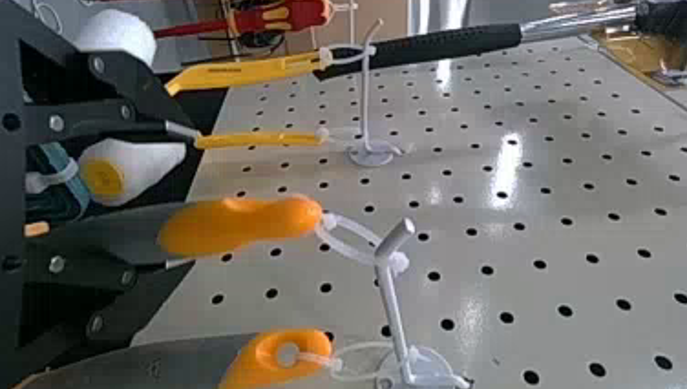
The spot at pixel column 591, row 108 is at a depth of 32.4 centimeters.
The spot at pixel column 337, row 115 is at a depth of 34.9 centimeters.
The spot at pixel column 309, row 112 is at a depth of 35.9 centimeters.
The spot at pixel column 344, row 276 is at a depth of 21.6 centimeters.
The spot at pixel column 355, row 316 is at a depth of 19.8 centimeters.
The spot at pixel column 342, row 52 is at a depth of 25.9 centimeters.
